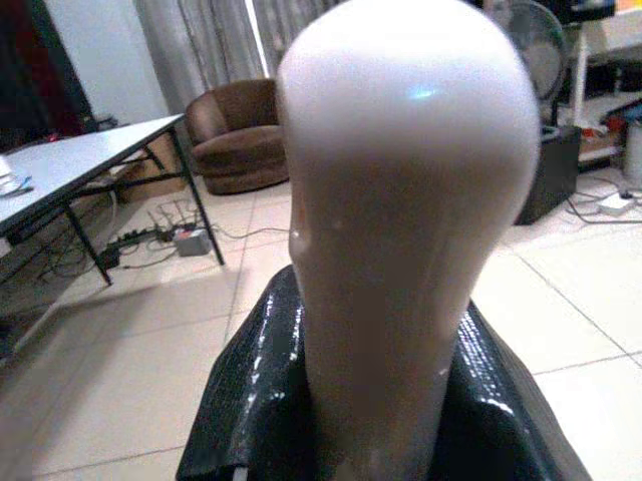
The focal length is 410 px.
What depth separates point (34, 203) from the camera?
2.390 feet

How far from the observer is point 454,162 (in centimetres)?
4.7

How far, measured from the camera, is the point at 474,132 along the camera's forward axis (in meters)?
0.047

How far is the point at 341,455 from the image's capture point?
2.42 inches

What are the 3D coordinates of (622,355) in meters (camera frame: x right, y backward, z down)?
(0.681, -0.922, 0.259)

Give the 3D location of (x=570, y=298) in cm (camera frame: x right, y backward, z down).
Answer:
(65.9, -108.2, 15.2)

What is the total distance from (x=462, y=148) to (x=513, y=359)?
50 mm

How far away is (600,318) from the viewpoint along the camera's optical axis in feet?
3.316

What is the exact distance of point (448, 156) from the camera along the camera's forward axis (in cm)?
4.7

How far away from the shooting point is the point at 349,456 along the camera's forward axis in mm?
62

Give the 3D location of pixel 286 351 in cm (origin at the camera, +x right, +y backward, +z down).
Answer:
(-0.5, -5.9, 1.6)

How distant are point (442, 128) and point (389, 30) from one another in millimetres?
14

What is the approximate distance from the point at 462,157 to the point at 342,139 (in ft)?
0.046

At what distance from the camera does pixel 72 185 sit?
0.826m

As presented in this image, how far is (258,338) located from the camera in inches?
2.46
